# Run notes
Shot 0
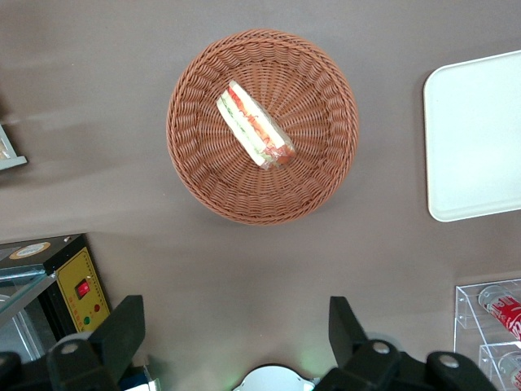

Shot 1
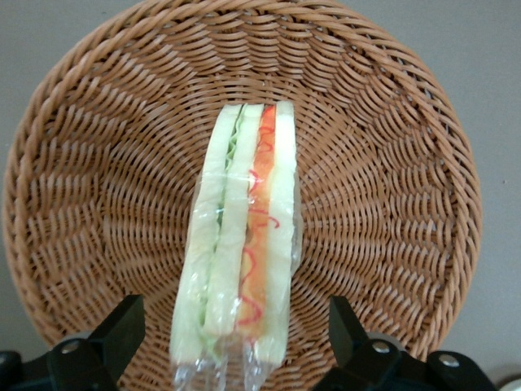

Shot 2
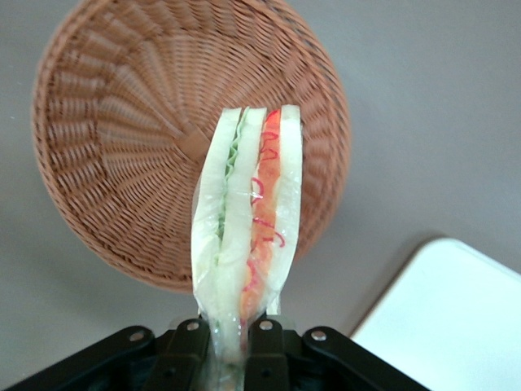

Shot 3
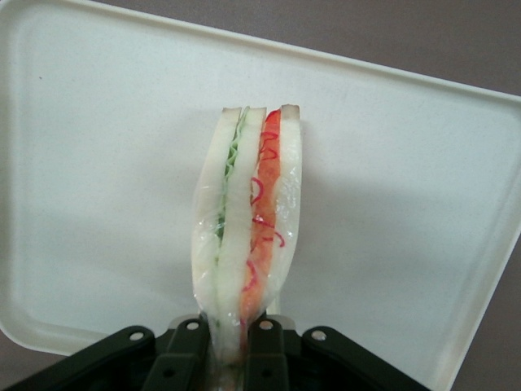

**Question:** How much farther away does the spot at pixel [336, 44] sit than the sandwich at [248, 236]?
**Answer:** Around 6.0 centimeters deeper.

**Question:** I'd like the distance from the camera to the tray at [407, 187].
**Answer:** Roughly 23.0 centimeters.

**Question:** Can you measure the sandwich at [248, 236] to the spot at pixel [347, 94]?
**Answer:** roughly 12.9 centimeters

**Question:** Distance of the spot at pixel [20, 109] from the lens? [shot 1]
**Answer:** Maybe 23.2 centimeters.

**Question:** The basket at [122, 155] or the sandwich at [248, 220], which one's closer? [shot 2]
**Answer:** The sandwich is nearer the lens.

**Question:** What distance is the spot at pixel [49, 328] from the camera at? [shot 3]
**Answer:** Roughly 26.7 centimeters from the viewpoint.

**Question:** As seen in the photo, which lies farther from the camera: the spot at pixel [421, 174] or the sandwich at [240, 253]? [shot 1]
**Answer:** I'd go with the spot at pixel [421, 174].

